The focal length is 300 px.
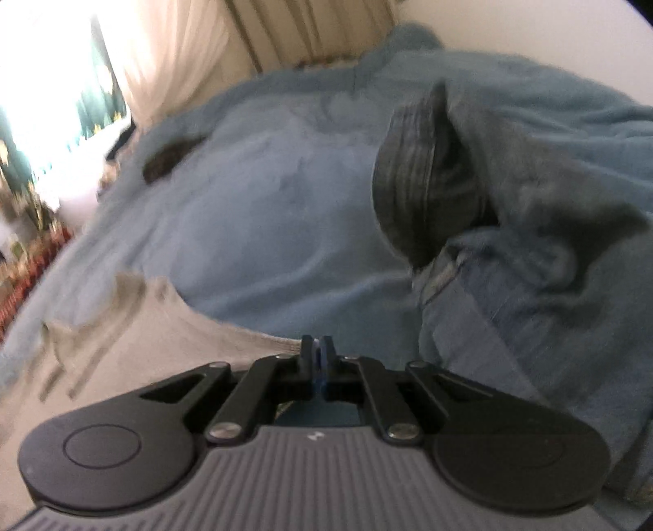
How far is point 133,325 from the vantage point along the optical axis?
0.853 ft

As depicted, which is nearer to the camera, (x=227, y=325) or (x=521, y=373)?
(x=521, y=373)

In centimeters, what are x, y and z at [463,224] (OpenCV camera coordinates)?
(9.8, -2.9, 18.2)

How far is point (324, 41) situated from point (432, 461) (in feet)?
5.849

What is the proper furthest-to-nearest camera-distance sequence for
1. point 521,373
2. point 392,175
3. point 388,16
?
point 388,16 > point 392,175 > point 521,373

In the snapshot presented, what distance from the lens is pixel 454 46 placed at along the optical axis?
0.847 m

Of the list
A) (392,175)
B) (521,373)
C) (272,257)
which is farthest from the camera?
(272,257)

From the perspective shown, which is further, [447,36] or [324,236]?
[447,36]

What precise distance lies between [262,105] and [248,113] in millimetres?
160

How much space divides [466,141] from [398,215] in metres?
0.072

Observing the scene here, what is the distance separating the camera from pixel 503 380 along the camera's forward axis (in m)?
0.112

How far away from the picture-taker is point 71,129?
4.881 ft

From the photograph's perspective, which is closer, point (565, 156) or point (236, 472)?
point (236, 472)

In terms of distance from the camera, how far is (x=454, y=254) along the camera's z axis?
0.561 feet

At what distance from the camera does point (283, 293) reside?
0.719 feet

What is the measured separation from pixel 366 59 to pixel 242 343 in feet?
4.536

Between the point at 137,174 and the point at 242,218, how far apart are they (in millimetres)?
1051

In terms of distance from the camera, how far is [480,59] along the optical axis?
0.562m

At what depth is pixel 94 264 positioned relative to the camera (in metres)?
0.529

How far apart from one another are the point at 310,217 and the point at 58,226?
9.544 feet

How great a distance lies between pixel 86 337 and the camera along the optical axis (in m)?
0.288

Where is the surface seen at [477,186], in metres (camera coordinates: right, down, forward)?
(0.108, -0.054, 0.177)

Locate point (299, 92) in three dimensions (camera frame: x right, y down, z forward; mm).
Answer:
(-64, -760, 1159)
